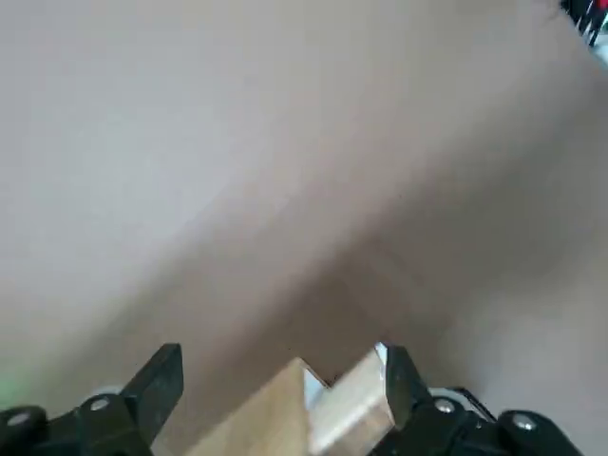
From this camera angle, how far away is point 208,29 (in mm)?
457

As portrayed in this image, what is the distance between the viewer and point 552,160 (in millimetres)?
495

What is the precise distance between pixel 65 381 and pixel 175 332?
18.2 cm

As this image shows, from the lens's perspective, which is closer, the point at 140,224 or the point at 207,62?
the point at 207,62

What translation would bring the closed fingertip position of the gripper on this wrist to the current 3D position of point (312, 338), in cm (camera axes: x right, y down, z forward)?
(1.8, 10.2, 37.6)

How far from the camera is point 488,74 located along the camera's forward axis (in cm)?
47.4

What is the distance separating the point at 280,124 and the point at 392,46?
0.17m

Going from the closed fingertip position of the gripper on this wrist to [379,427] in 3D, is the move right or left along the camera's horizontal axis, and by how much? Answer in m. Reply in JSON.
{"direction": "right", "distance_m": 0.081}

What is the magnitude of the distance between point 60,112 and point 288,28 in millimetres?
312

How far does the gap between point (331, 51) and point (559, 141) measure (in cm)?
32.7

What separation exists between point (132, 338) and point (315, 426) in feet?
0.97

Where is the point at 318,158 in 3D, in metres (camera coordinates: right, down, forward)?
(0.017, -0.099, 0.488)

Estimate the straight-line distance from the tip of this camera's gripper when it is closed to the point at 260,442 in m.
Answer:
0.36

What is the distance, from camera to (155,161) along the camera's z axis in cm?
48.4

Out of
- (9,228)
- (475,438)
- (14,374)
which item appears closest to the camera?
(475,438)

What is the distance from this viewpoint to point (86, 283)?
1.675ft

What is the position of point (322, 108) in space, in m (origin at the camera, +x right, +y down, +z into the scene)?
(0.022, -0.161, 0.477)

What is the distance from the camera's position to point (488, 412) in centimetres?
55.8

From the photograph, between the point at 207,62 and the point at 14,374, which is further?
the point at 14,374

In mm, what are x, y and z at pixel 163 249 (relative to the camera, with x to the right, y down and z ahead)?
(-194, 22, 505)

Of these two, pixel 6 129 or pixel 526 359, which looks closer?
pixel 6 129

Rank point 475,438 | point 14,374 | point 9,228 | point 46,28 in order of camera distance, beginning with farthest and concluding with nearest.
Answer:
point 14,374 → point 9,228 → point 46,28 → point 475,438

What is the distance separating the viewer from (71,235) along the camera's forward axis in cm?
49.8

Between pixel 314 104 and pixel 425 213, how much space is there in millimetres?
208

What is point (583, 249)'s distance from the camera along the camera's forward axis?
518mm

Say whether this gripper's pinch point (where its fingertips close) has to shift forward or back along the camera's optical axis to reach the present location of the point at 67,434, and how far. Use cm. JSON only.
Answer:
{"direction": "back", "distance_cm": 6.3}

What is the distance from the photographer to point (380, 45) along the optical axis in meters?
0.47
